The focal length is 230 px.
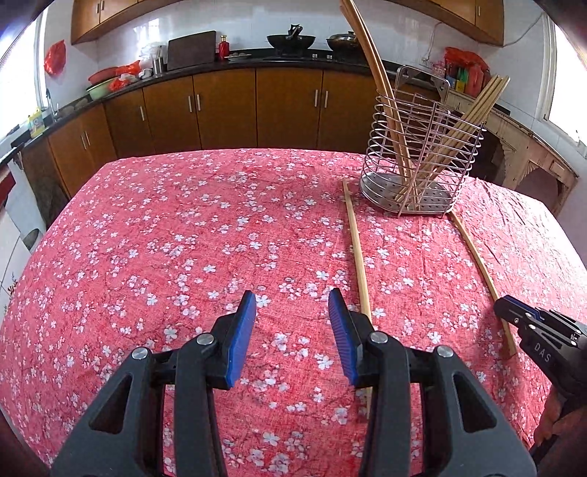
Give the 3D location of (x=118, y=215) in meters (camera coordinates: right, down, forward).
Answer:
(-0.225, -0.029, 0.227)

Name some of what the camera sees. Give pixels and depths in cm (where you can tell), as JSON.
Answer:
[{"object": "wire utensil basket", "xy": [422, 154]}, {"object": "red floral tablecloth", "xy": [165, 239], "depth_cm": 20.4}]

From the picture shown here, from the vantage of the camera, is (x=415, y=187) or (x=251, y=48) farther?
(x=251, y=48)

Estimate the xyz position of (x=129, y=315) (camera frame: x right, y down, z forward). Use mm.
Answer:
(-135, 64, 143)

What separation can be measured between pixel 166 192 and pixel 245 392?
0.828 feet

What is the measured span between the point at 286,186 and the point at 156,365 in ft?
0.791

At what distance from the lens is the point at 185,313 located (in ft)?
0.500

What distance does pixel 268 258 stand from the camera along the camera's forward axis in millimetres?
195

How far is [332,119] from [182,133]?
960 mm

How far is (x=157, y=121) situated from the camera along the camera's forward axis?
1.145 m

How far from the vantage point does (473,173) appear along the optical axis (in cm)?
91.9

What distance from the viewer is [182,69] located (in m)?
1.051

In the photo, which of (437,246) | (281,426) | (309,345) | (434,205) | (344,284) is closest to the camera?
(281,426)

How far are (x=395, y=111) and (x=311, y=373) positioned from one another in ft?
0.772

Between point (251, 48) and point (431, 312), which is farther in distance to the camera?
point (251, 48)

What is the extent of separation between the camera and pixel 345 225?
22.9 cm

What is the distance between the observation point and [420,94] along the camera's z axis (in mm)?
1036

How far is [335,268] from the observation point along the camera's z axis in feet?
0.623
